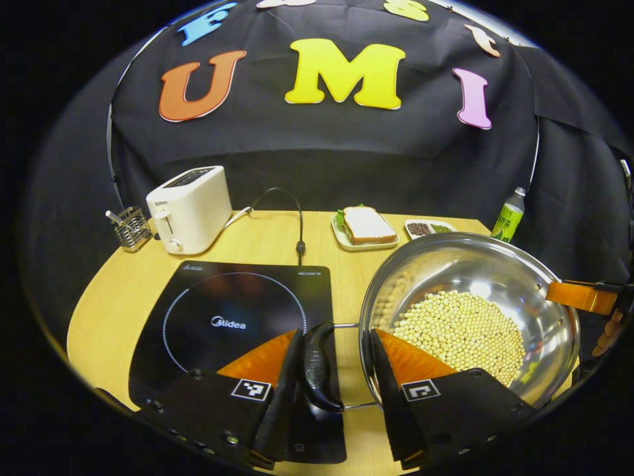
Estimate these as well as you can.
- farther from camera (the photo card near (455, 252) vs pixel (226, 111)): photo card not visible
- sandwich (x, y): (366, 228)
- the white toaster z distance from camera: 34.2 cm
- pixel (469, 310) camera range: 19.3 cm
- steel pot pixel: (469, 265)
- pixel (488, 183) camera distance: 54.5 cm
